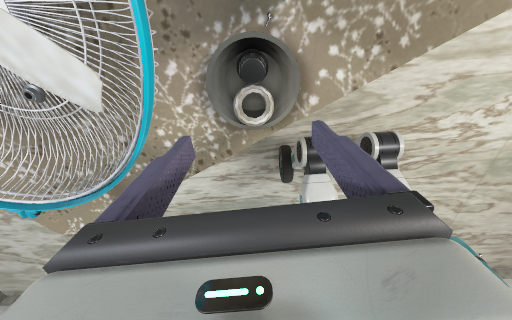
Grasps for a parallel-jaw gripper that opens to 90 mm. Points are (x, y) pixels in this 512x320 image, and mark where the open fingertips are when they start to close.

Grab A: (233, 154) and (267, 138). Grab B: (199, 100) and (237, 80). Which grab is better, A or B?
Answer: B

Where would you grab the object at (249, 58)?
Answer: [[229, 85], [277, 83]]

